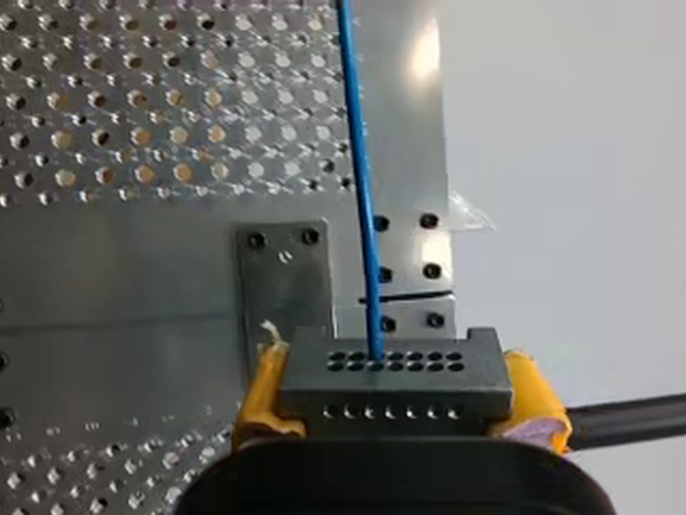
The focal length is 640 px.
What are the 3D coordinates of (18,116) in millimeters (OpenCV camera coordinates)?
(-169, -73, 352)

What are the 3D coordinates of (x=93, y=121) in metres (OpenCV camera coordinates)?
(-0.133, -0.072, 0.358)

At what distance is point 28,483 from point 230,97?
0.237 meters

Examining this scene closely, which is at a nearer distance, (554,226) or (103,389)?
(103,389)

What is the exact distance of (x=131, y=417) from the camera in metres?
0.366

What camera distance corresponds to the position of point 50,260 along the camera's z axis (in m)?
0.357

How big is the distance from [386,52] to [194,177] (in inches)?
5.18

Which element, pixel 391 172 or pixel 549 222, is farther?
pixel 549 222

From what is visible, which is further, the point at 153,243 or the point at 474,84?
the point at 474,84

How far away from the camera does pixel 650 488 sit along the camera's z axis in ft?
1.464

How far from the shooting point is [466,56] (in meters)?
0.398

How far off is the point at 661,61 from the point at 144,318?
36.5cm

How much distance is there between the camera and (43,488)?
1.185ft

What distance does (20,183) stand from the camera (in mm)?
357

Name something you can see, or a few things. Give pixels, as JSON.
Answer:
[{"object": "blue cable", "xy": [359, 162]}, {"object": "dark grey connector block", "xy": [395, 380]}]

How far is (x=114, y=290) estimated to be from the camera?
0.362m

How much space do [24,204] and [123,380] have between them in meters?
0.107

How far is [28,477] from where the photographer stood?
360 millimetres
